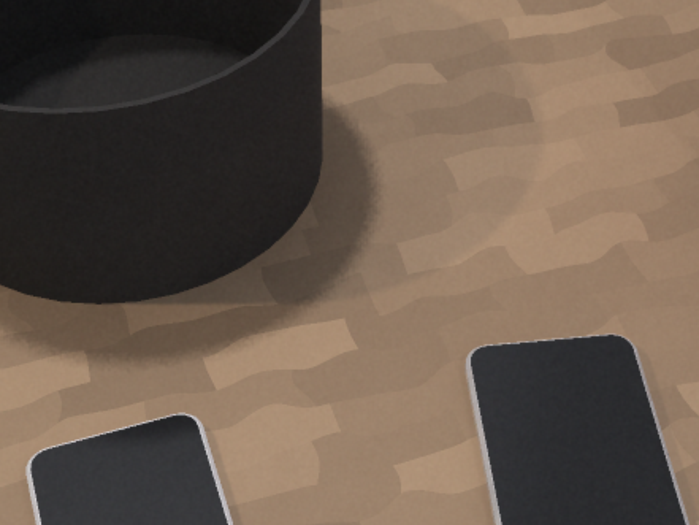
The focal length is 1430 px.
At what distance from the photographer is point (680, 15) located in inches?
31.10

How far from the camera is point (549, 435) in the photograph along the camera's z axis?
58.4 cm

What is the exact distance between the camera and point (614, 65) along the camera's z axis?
29.92 inches

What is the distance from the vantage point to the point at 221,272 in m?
0.657

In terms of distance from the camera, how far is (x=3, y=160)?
590 millimetres

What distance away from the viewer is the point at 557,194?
0.693m

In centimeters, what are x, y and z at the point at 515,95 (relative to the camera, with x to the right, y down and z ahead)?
(8.7, -8.7, 74.4)

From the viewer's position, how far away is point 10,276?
650mm

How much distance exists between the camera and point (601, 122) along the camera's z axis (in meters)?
0.728

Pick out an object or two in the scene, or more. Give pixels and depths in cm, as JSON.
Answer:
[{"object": "pot", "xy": [99, 27], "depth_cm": 77.1}]

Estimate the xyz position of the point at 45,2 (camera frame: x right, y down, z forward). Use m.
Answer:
(-0.157, -0.135, 0.749)
